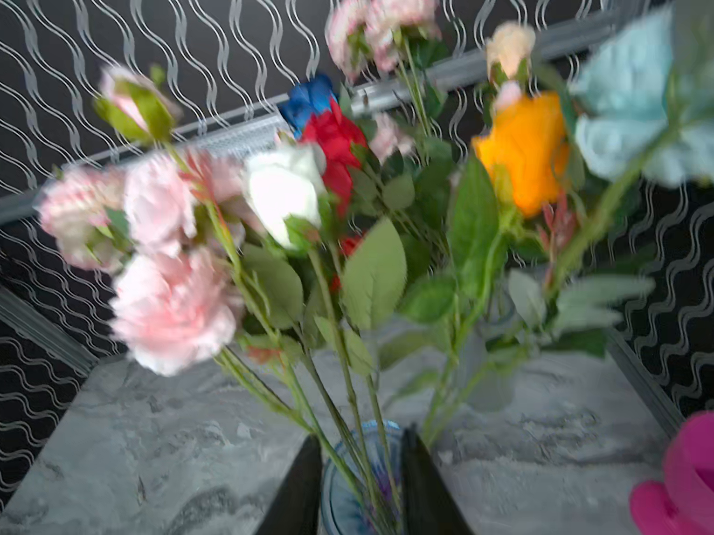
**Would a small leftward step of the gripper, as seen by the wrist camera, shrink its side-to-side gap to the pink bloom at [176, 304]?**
yes

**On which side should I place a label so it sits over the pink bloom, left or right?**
left

